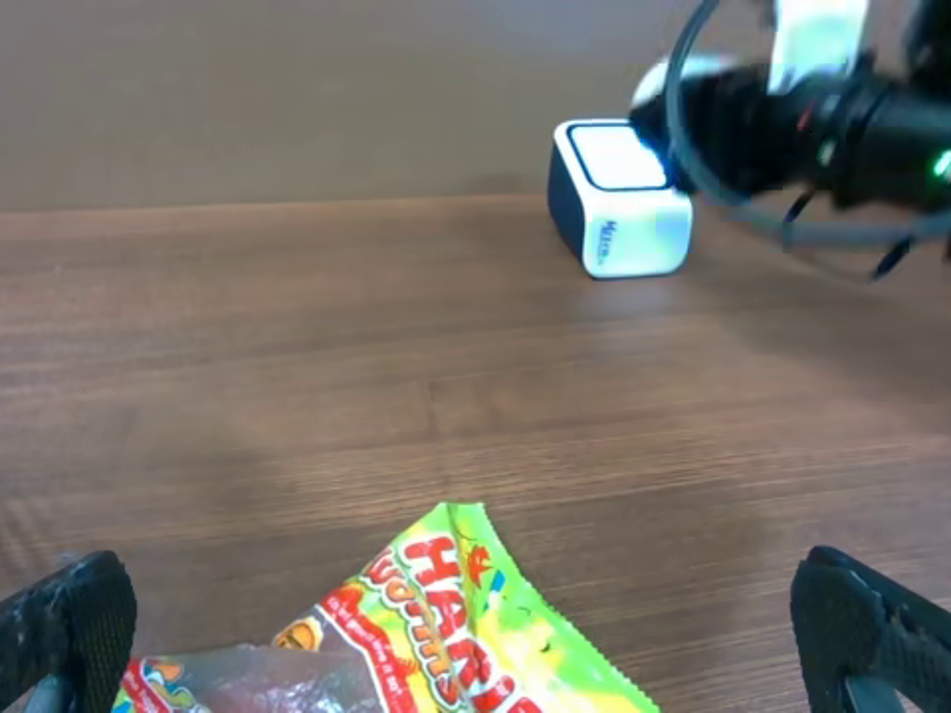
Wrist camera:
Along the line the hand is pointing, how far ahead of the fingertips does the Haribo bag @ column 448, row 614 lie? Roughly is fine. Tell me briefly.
Close to 10 cm.
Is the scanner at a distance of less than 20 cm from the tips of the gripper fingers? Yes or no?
No
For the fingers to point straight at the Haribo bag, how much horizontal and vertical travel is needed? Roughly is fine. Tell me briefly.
About 1 cm to the left and 11 cm down.
